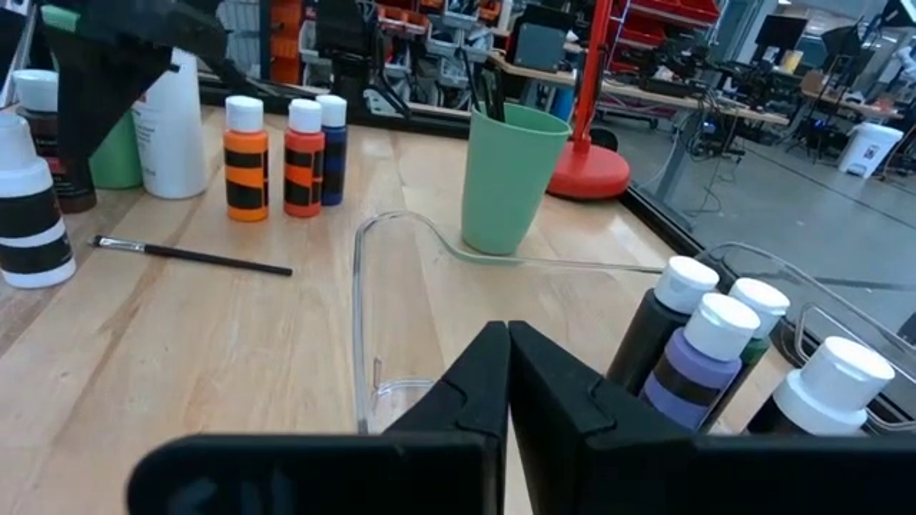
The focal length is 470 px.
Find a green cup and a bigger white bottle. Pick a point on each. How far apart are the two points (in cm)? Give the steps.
Green cup: pixel (511, 178), depth ≈ 38.6 cm
Bigger white bottle: pixel (176, 130), depth ≈ 36.5 cm
Gap in the image plane ≈ 26.9 cm
Depth gap = 38.6 - 36.5 = 2.1 cm
Total distance = sqrt(gap in the image plane^2 + depth gap^2) = sqrt(26.9^2 + 2.1^2) = 27.0 cm
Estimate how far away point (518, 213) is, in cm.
40.9
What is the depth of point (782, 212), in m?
3.43
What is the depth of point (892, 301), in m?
2.55
